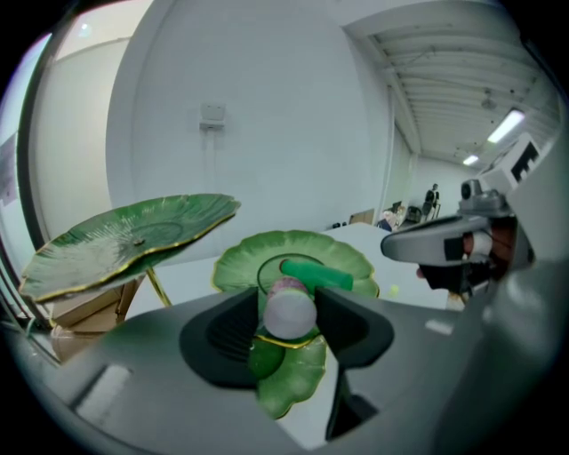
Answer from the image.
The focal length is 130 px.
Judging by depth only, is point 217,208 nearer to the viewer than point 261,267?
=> Yes
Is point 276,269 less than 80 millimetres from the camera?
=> No
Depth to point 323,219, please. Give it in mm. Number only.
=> 888
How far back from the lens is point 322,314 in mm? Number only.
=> 79
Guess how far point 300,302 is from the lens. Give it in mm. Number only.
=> 80
